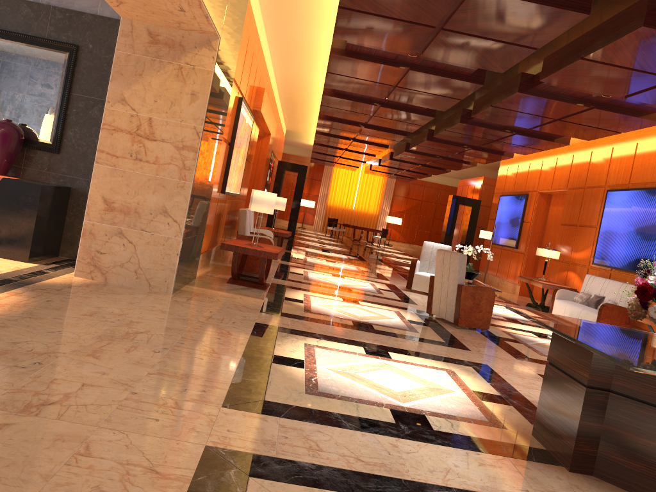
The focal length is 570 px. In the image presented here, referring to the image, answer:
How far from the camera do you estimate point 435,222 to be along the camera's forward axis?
30.6 m

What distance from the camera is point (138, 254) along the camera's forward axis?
595 centimetres

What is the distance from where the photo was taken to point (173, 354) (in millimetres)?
3930

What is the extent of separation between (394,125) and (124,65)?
7475 mm

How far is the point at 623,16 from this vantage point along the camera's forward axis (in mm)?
5334

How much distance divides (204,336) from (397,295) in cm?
553

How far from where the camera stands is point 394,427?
3.35m

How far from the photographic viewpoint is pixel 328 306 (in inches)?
281

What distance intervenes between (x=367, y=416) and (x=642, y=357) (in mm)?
1554

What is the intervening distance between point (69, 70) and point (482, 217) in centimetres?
1672

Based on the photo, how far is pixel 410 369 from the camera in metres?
4.79

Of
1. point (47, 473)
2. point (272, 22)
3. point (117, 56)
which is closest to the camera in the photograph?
point (47, 473)

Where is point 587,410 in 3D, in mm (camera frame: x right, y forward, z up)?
(1450, 3176, -1050)

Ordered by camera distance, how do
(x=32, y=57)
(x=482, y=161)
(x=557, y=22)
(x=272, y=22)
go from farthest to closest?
1. (x=482, y=161)
2. (x=272, y=22)
3. (x=32, y=57)
4. (x=557, y=22)

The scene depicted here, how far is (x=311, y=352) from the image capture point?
15.5 ft

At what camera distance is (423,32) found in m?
6.17

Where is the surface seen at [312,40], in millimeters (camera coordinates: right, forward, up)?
(-274, 10338, 3337)

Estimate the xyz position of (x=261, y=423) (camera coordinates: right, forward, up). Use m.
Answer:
(-0.36, 3.02, -1.07)

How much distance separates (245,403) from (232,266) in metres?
4.11

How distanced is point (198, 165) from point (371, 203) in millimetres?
24584

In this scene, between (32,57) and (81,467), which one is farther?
(32,57)

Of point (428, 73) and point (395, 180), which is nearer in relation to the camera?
point (428, 73)

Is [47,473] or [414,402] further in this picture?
[414,402]
